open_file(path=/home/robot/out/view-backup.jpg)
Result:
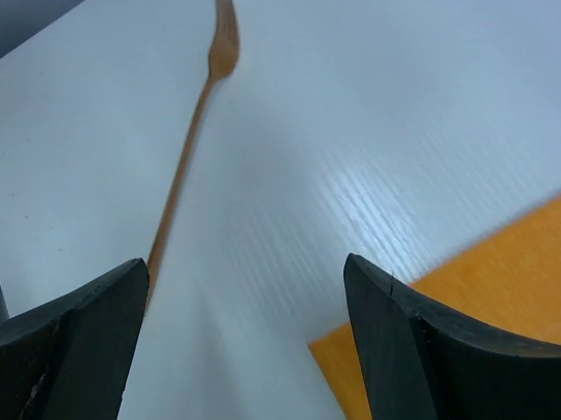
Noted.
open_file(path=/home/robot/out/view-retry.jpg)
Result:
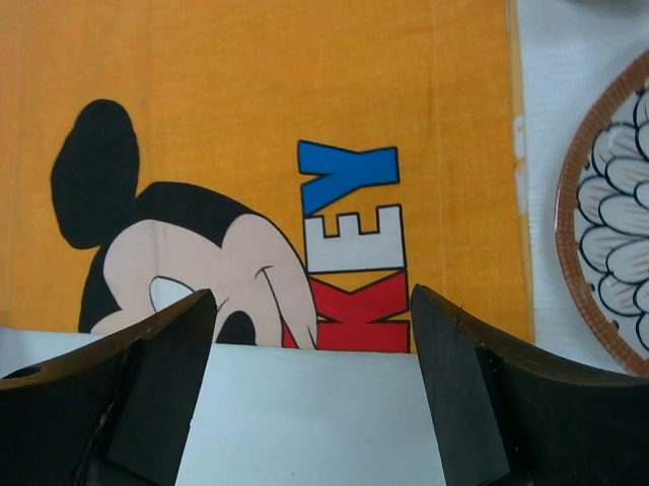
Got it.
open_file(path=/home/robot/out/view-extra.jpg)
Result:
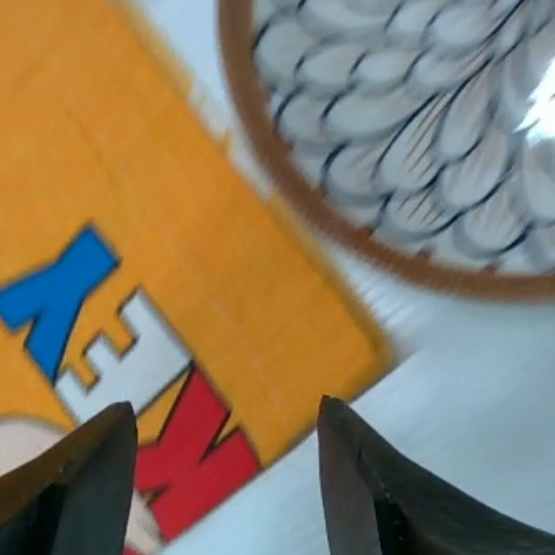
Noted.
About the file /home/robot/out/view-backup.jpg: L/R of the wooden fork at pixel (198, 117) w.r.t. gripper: left
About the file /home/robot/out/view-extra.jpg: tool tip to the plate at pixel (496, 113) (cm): 15
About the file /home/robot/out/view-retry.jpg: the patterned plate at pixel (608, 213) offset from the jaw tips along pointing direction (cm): 6
